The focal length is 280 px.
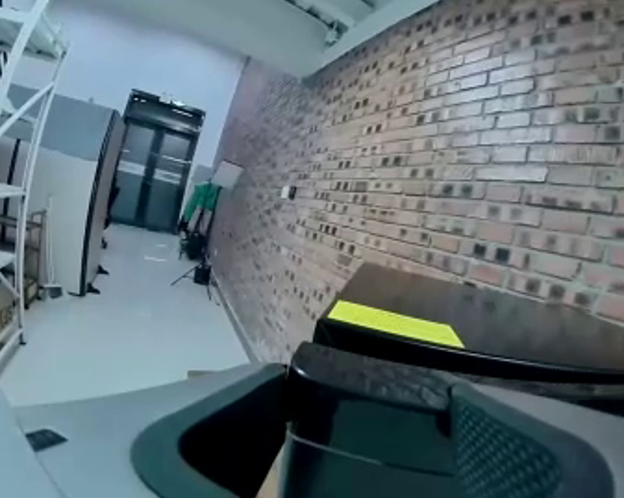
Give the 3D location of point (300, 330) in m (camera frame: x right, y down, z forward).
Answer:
(-0.074, 0.483, 1.663)

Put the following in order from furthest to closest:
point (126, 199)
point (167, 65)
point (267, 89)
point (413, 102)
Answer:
point (126, 199) → point (167, 65) → point (267, 89) → point (413, 102)

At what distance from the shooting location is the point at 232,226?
359.0cm

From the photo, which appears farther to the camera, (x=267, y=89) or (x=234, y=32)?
(x=267, y=89)

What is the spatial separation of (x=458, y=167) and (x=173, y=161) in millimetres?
5578

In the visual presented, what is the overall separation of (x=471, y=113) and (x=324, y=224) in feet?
3.17

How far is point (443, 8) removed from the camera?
942 millimetres

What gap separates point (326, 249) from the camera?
152.4cm

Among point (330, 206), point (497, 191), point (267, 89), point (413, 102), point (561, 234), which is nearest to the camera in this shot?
point (561, 234)

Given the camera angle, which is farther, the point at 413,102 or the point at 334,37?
the point at 334,37

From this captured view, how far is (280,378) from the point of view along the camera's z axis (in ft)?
0.35

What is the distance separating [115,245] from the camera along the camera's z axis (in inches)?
175.07

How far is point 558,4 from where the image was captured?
48.3cm

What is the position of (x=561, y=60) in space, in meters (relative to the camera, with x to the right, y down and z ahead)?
(0.714, -0.562, 0.505)

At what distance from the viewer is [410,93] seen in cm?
108.4

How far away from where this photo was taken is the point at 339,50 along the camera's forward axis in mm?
1772

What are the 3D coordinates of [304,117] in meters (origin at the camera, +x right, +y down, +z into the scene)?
(-0.086, -1.042, 2.109)

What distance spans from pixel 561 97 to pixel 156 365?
2704 mm

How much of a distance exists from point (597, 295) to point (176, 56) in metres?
6.14

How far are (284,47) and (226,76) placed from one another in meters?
3.53

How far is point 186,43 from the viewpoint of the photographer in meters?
4.27

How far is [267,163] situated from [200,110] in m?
3.33
